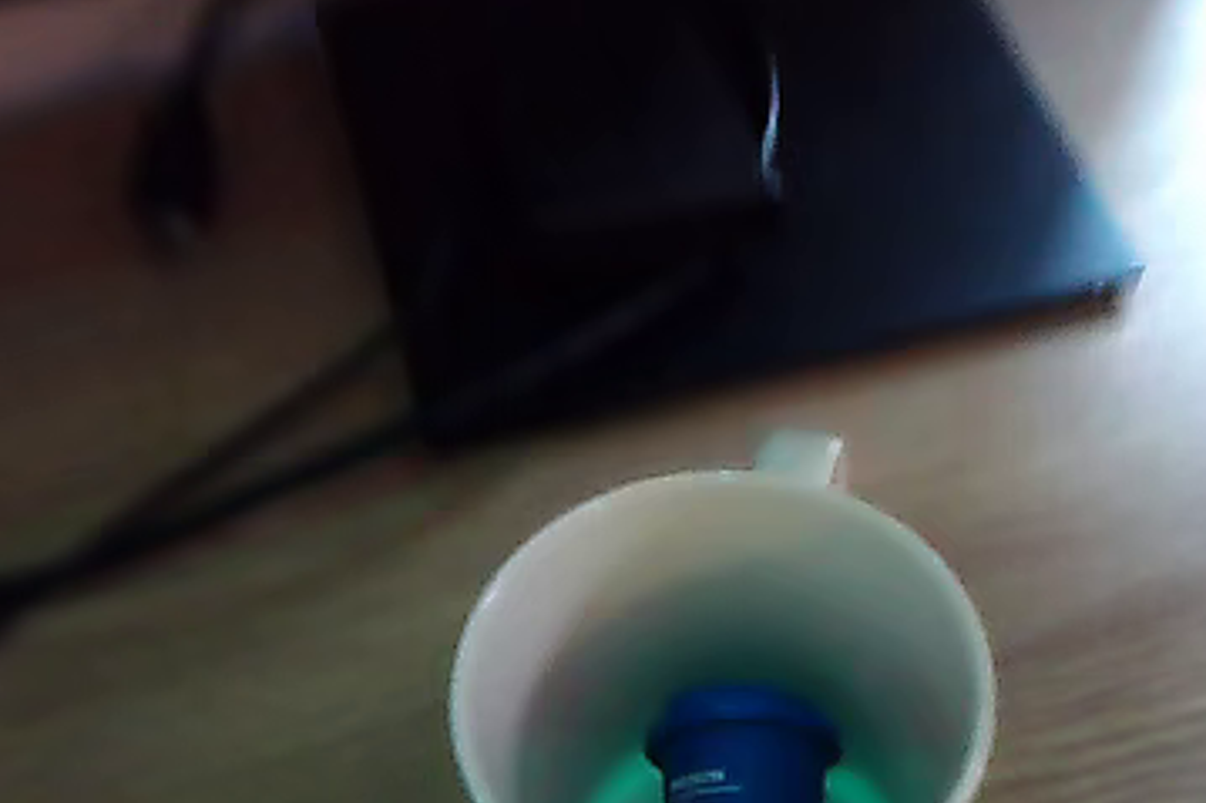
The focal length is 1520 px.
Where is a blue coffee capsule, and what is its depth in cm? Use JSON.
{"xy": [740, 754], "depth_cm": 26.6}
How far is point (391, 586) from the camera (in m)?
0.335
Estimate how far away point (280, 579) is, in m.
0.337
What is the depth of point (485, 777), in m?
0.224
